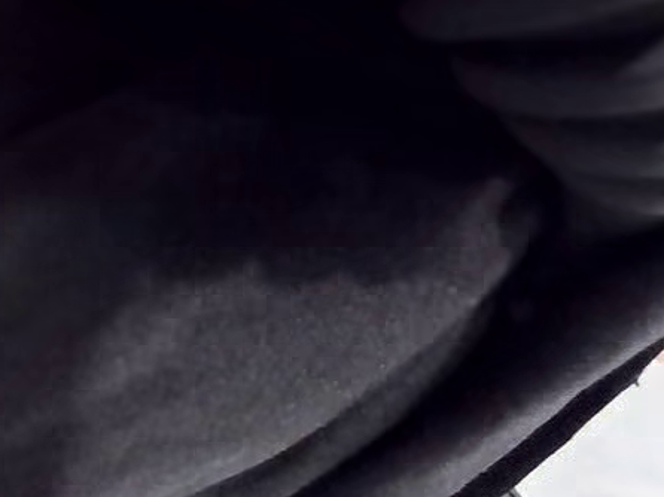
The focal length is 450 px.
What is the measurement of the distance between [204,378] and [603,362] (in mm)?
62

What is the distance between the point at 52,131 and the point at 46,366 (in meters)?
0.035

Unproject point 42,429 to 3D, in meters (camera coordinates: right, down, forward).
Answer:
(-0.039, 0.024, 0.068)

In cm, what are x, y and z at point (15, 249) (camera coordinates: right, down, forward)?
(-4.5, 0.0, 7.3)

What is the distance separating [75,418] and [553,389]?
0.071 m

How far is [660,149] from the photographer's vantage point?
0.047m

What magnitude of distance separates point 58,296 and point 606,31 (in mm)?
79

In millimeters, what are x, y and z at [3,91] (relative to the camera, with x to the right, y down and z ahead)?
(-48, -24, 74)

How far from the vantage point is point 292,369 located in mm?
70

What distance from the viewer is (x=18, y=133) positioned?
0.243 feet

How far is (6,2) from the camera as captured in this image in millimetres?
76

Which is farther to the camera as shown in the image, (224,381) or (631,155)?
(224,381)

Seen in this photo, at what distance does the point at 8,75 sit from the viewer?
0.246 feet

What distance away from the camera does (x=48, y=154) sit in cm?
7.4

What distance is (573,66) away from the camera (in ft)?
0.155

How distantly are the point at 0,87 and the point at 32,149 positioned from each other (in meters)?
0.011

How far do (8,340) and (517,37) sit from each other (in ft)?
0.256

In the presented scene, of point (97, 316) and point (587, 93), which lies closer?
point (587, 93)

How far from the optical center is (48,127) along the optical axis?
7.5 cm

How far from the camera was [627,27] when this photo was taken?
4.2cm
